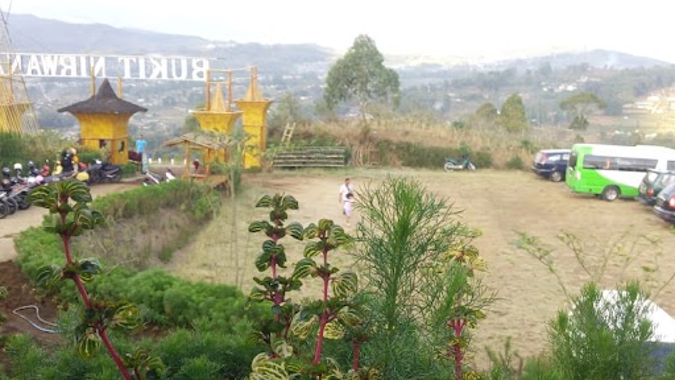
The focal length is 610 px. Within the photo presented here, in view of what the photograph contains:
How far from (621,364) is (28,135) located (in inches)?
700

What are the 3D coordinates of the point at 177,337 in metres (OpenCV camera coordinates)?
(-0.89, 0.82, 3.38)

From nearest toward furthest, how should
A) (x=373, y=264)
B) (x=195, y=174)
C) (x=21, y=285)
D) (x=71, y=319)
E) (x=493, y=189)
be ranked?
(x=373, y=264), (x=71, y=319), (x=21, y=285), (x=195, y=174), (x=493, y=189)

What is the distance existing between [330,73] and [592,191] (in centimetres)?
2131

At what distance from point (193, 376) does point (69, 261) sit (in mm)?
1758

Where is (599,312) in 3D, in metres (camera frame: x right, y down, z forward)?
(0.97, 0.45, 2.25)

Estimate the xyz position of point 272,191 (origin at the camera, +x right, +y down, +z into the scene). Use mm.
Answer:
(-1945, 58, 18127)

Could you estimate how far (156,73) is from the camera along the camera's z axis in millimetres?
27882

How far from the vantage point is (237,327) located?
439 centimetres

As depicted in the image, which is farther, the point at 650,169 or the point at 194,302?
the point at 650,169

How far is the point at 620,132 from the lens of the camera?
57374 mm

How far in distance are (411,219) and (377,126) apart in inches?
981

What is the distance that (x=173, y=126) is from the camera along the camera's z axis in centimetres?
6050

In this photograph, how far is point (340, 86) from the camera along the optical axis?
36544mm

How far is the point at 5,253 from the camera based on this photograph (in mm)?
8688

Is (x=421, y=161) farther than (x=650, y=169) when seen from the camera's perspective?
Yes

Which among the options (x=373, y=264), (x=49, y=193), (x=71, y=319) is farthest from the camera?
(x=71, y=319)

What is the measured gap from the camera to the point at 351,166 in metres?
24.4

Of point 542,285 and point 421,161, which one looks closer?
point 542,285

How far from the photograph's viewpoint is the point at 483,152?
2511cm

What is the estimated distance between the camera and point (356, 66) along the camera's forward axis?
36.2m

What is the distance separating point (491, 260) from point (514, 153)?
49.8ft

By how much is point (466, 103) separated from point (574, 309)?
79831mm
